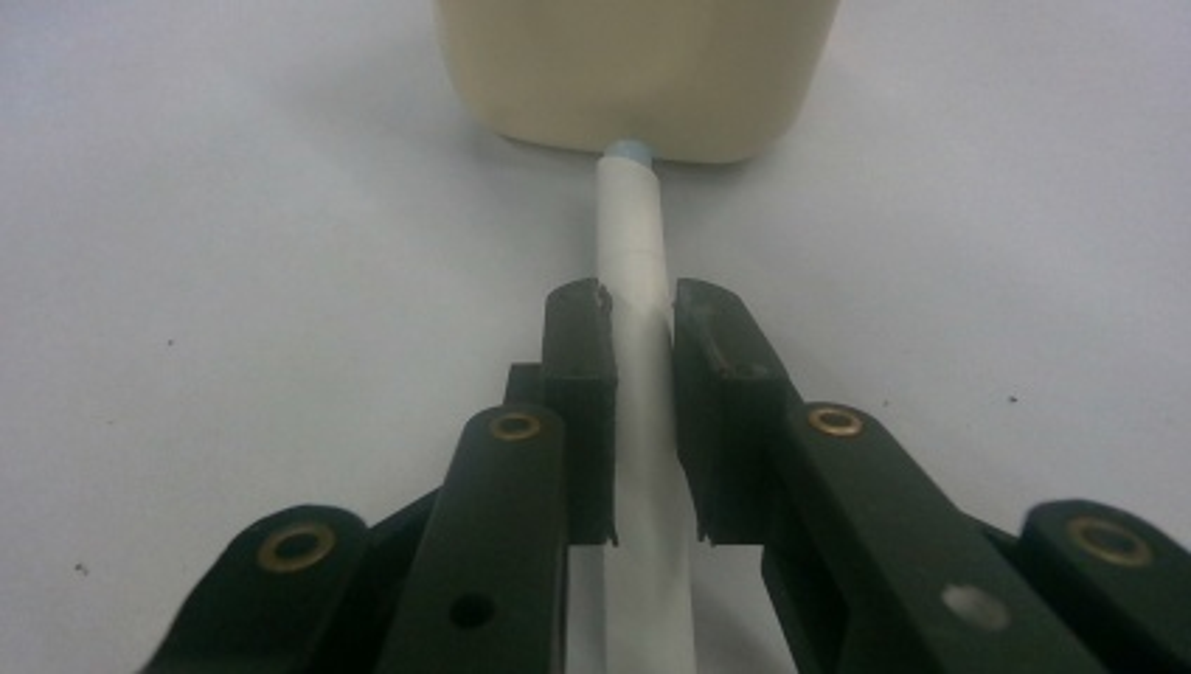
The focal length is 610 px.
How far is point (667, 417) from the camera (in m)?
0.093
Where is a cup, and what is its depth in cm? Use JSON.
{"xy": [639, 71], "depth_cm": 11.7}
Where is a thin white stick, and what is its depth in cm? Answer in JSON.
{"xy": [633, 240], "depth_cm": 10.7}
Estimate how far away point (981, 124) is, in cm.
15.2
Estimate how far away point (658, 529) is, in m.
0.085
